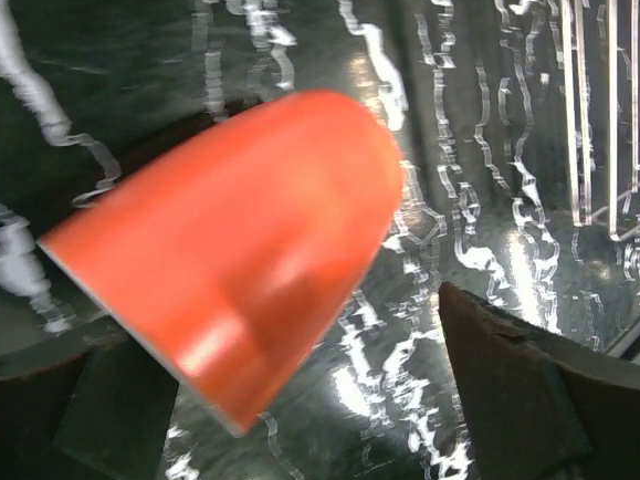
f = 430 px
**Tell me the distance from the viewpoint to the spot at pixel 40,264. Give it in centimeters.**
15.8

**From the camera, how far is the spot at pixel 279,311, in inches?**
4.7

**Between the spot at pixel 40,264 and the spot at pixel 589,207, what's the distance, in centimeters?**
35.2

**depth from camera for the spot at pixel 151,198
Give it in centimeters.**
11.3

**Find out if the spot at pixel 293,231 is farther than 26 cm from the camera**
No.

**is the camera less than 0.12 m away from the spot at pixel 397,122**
No.

